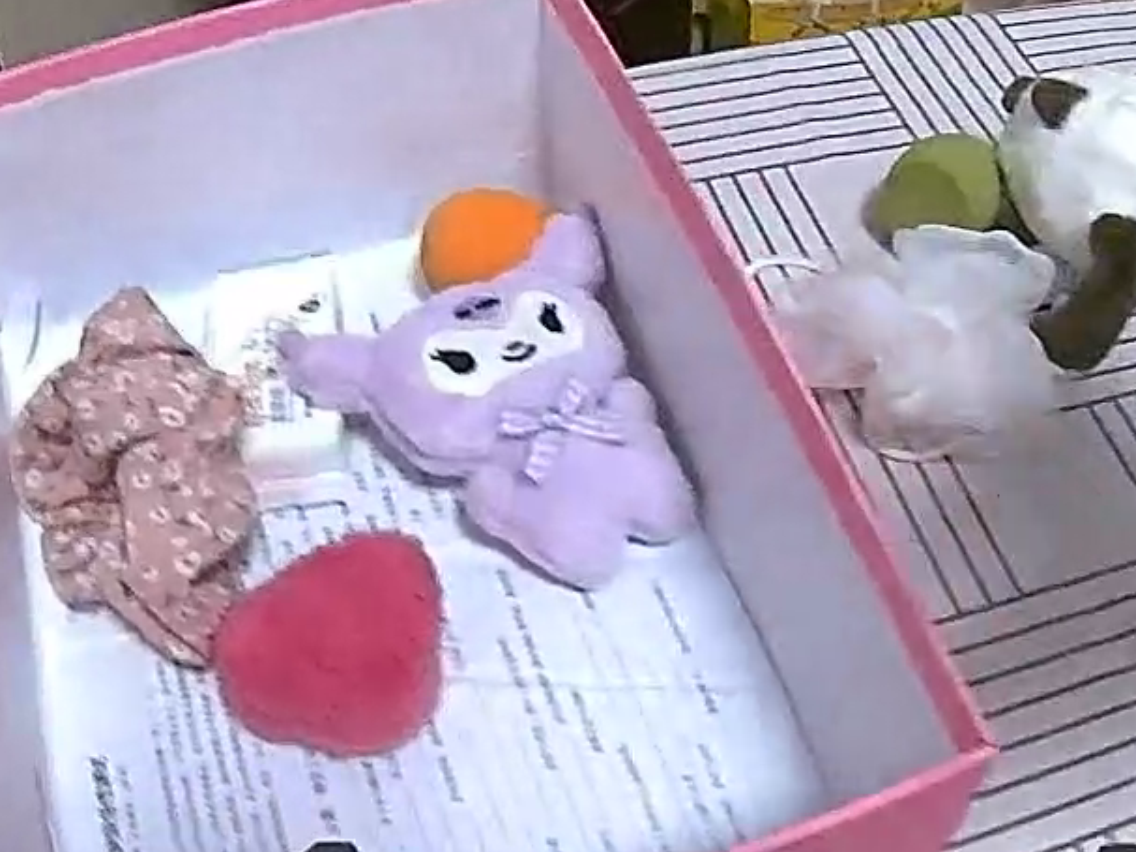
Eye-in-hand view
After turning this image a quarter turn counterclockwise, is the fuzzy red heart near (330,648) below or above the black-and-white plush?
below

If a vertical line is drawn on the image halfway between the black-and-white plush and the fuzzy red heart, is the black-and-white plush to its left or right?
right

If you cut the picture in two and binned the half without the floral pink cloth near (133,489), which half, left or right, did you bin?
right

